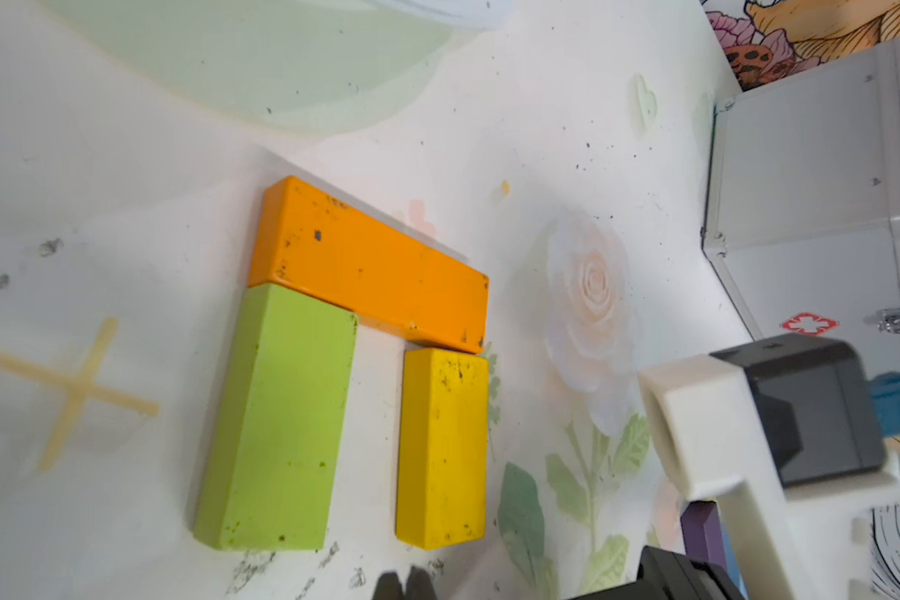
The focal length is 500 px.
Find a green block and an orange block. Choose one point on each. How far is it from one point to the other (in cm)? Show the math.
Green block: at (269, 480), depth ≈ 12.2 cm
Orange block: at (328, 253), depth ≈ 13.9 cm
Offset in the image plane ≈ 5.6 cm
Depth offset = 13.9 − 12.2 = 1.7 cm
Total distance = √(offset in the image plane² + depth offset²) = √(5.6² + 1.7²) = 5.9 cm
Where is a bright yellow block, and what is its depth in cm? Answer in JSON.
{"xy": [441, 505], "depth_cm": 15.9}
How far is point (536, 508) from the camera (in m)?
0.220
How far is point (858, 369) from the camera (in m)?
0.123
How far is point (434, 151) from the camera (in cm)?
19.3
